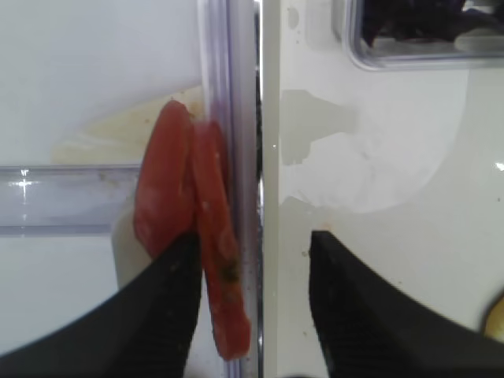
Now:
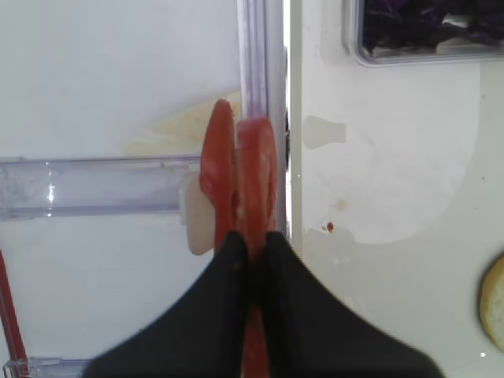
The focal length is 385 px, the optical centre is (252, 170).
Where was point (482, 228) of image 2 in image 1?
[487, 256]
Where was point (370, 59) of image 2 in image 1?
[368, 58]
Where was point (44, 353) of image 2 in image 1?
out of view
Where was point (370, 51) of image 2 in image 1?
[369, 44]
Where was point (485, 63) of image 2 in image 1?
out of view
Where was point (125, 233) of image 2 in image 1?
[59, 257]
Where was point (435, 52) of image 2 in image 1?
[452, 47]
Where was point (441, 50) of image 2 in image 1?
[461, 45]
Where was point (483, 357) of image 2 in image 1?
out of view
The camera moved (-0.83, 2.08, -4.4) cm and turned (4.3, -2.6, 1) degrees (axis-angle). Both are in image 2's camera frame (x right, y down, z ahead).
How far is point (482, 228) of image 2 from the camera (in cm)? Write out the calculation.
Match in image 1: (487, 256)
Lens distortion: small
Corrected for the turn = (487, 256) rotated by (-4.3, 2.6, -1) degrees = (519, 285)
Disparity in y = 285 - 228 = 57 px
Pixels from centre = 285 - 170 = 115 px
Depth = (focal length * move down - pixels from centre * move ahead) / disparity = (385 * 2.08 - 115 * (-4.4)) / 57 = (800.8 - (-506)) / 57 = 1306.8 / 57 = 22.9 cm
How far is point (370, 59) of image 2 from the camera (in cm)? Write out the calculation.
Match in image 1: (368, 58)
Lens distortion: small
Corrected for the turn = (368, 58) rotated by (-4.3, 2.6, -1) degrees = (383, 85)
Disparity in y = 85 - 59 = 26 px
Pixels from centre = 85 - 170 = -85 px
Depth = (focal length * move down - pixels from centre * move ahead) / disparity = (385 * 2.08 - (-85) * (-4.4)) / 26 = (800.8 - 374) / 26 = 426.8 / 26 = 16.4 cm
